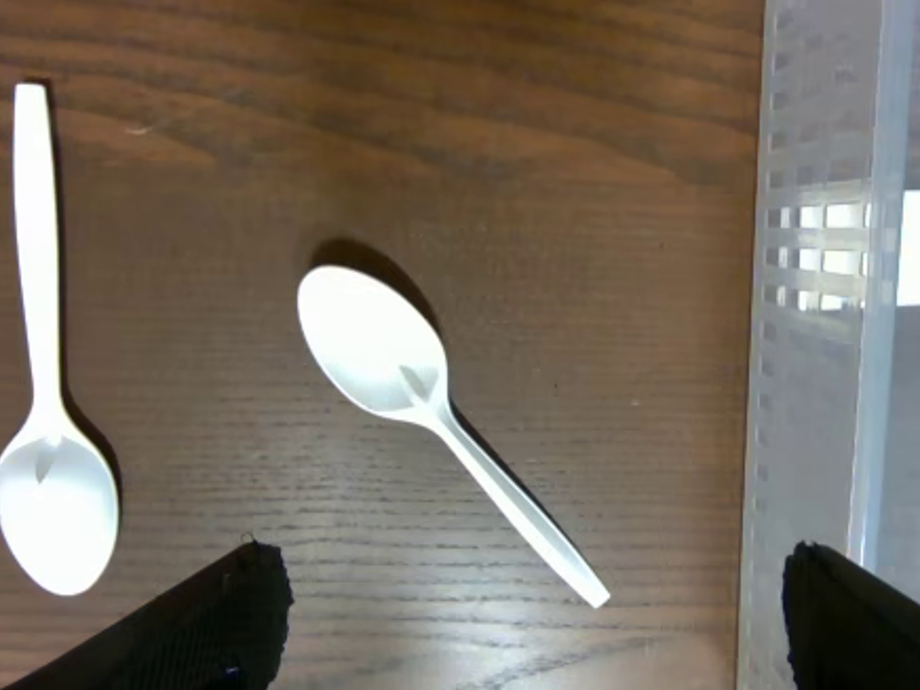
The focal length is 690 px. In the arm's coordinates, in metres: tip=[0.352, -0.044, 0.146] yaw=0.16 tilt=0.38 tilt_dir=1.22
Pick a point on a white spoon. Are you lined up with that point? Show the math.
White spoon: pixel (376, 345)
Spot straight below the gripper: (443, 383)
Error right in the image ≈ -0.023 m
Error up in the image ≈ 0.014 m
Image right, in the arm's axes = (cos(yaw), sin(yaw)) = (cos(0.16), sin(0.16)) = (0.987, 0.159)
Image up, in the arm's axes = (-sin(yaw), cos(yaw)) = (-0.159, 0.987)
Move = error right × image right + error up × image up = -0.023 × (0.987, 0.159) + 0.014 × (-0.159, 0.987) = (-0.025, 0.010) m
New position = tip + move = (0.352, -0.044) + (-0.025, 0.010) = (0.327, -0.034) m
Distance to move = √((-0.025)² + 0.010²) = 0.027 m
Lined up (within 0.02 m)? 0.027 ≥ 0.02, so no
